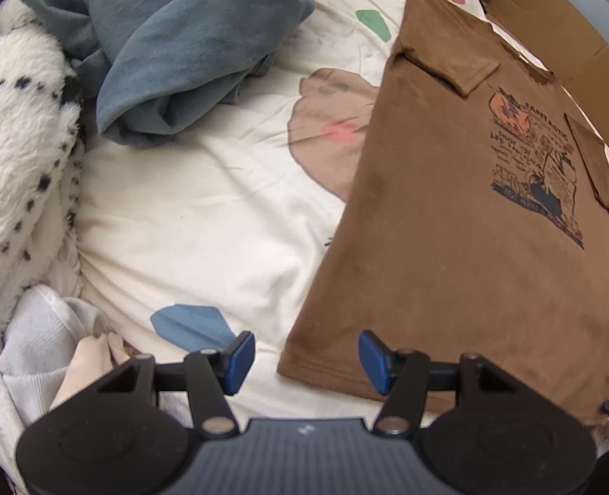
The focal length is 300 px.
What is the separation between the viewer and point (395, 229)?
243mm

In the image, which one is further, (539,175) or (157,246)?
(539,175)

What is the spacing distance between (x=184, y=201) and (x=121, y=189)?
0.210 ft

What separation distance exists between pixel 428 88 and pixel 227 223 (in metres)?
0.283

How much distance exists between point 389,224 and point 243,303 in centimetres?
13.7

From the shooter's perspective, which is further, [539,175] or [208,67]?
[539,175]

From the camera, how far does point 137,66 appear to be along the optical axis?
0.535ft

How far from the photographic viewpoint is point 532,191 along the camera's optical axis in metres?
0.279

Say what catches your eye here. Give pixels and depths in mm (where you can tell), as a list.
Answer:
- printed T-shirt (462, 241): 249 mm
- cardboard box (558, 37)
- cartoon-bear bedsheet (196, 226): 225 mm
- crumpled blue-grey garment (180, 60): 174 mm

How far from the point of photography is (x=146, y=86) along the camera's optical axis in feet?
0.551

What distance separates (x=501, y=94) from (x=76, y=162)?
20.92 inches

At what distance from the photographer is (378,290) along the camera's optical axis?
9.00 inches

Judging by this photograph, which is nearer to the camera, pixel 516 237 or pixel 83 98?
pixel 83 98

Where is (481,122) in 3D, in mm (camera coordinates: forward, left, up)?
(296, -221, 161)

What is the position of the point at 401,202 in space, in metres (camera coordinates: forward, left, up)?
(0.250, -0.086, 0.041)

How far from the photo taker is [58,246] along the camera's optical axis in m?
0.174

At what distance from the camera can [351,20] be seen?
0.305 meters

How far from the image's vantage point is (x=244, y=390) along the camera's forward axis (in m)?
0.198
